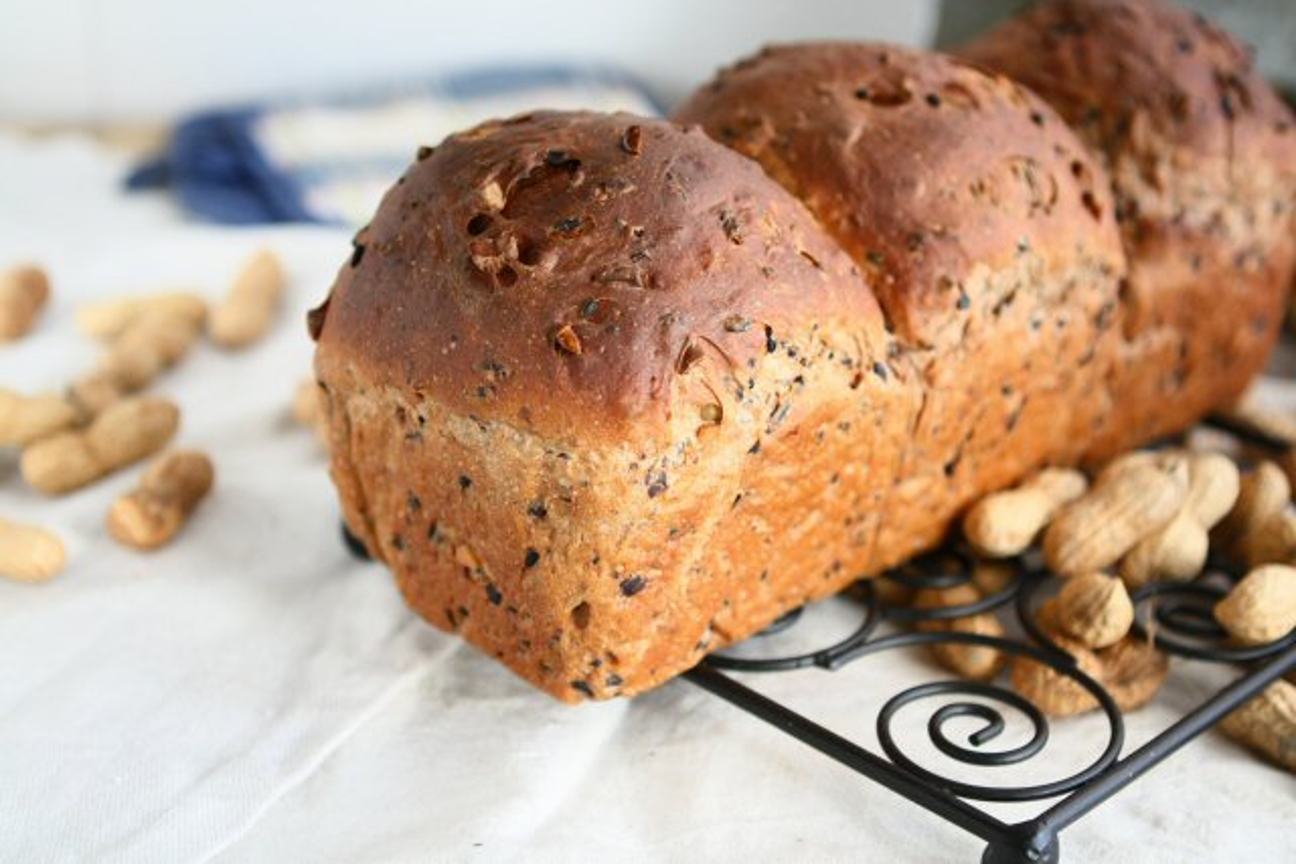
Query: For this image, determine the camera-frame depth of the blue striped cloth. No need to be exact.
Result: Somewhere near 33 inches.
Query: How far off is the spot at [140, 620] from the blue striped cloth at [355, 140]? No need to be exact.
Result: Estimated: 16 inches.
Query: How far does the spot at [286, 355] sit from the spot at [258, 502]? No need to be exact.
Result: It comes to 4 inches.
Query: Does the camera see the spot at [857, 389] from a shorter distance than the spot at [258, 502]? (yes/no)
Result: Yes
